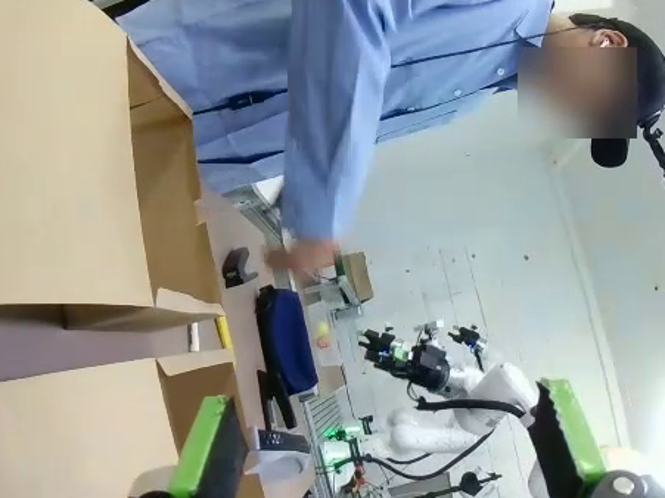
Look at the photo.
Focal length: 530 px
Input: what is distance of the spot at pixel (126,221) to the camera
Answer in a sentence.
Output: Looking through the camera, the spot at pixel (126,221) is about 0.37 m away.
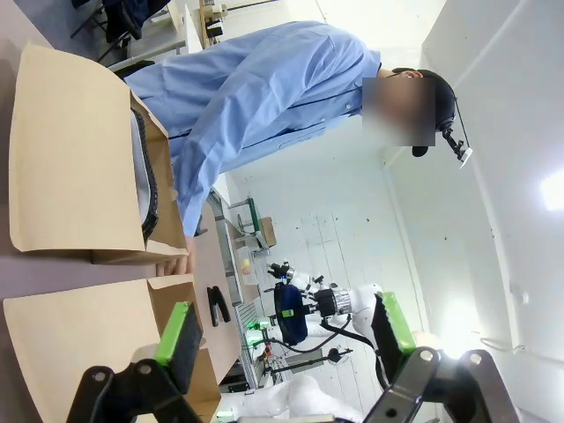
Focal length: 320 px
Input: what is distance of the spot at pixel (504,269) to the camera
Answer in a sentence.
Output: Looking through the camera, the spot at pixel (504,269) is about 1.83 m away.
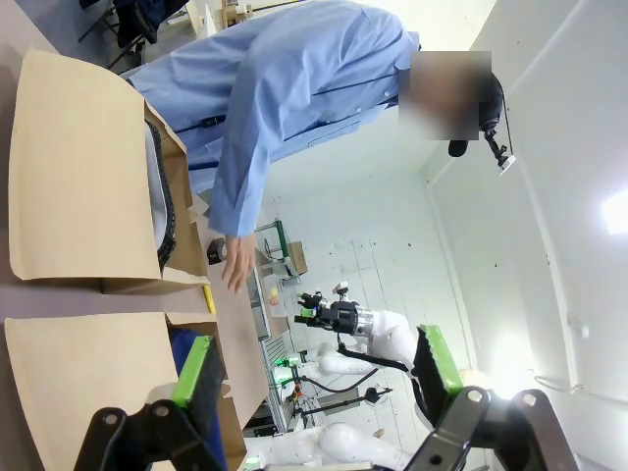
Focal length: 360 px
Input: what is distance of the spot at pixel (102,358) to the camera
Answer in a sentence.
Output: Looking through the camera, the spot at pixel (102,358) is about 0.25 m away.
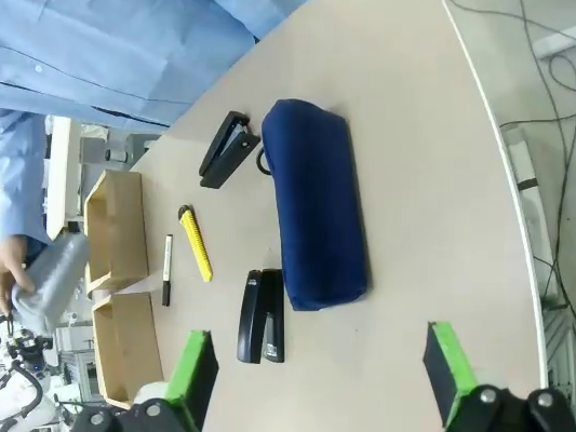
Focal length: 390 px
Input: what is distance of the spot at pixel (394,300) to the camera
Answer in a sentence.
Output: Looking through the camera, the spot at pixel (394,300) is about 0.36 m away.
